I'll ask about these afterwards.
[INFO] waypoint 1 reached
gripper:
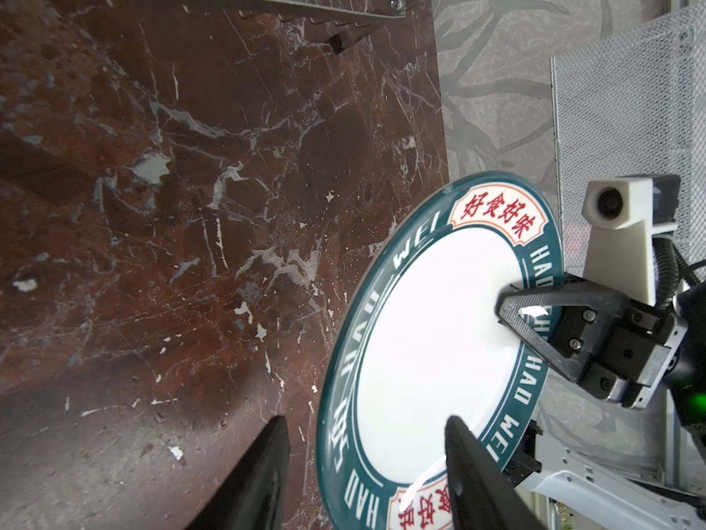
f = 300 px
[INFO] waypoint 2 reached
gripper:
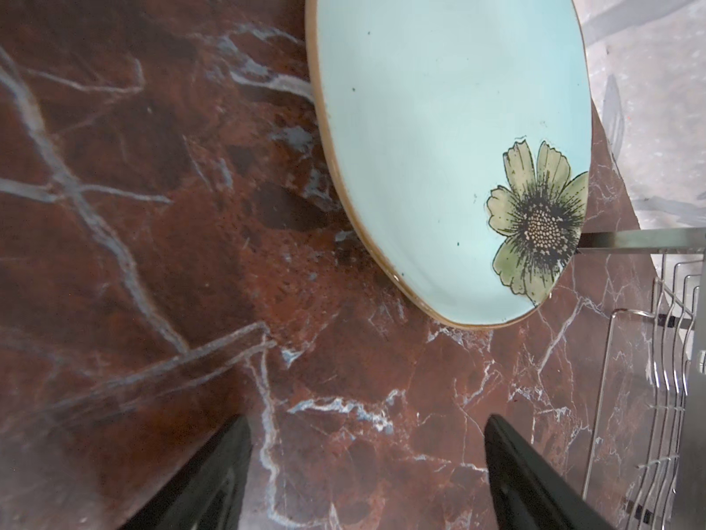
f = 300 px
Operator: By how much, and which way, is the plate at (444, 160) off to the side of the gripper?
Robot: Right: 1.5 inches.
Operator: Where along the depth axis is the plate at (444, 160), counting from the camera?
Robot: ~5.8 inches.
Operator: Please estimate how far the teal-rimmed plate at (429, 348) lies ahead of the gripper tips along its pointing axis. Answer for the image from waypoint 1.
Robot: ~2.6 inches.
